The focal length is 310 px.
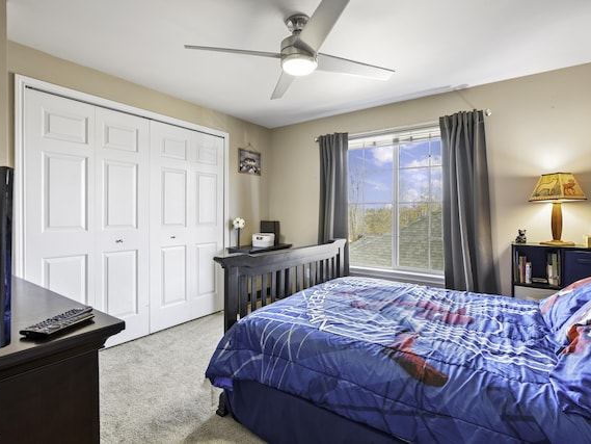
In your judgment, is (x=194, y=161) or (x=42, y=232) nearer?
(x=42, y=232)

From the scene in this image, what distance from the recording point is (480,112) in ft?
9.69

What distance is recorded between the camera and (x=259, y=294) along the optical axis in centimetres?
400

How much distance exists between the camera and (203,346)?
9.57 feet

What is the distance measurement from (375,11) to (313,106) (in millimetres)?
1734

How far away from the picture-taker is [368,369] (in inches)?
51.8

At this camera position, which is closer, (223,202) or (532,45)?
(532,45)

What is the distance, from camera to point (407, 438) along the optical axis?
3.85ft

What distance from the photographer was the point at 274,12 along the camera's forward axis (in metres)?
1.93

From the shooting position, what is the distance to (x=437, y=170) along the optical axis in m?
3.33

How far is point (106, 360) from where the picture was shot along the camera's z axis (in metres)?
2.64

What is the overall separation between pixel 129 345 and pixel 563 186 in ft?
13.0

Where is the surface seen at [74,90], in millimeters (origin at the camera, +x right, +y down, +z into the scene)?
(-1853, -1096, 2624)

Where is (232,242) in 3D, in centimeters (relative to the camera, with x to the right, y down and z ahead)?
(-83, 27, 405)

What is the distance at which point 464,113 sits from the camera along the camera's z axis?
298 cm

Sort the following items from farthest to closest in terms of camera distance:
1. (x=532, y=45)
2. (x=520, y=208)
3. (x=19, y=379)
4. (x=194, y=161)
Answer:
(x=194, y=161) > (x=520, y=208) > (x=532, y=45) > (x=19, y=379)

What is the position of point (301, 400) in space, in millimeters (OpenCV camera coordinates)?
(30, 865, 1500)

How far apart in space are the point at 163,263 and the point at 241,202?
51.0 inches

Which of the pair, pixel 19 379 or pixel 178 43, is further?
pixel 178 43

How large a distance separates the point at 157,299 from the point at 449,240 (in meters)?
3.06

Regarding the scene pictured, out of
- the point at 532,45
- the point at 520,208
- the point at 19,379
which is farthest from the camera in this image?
the point at 520,208

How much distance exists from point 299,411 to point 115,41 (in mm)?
2724

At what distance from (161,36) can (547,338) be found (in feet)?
9.62
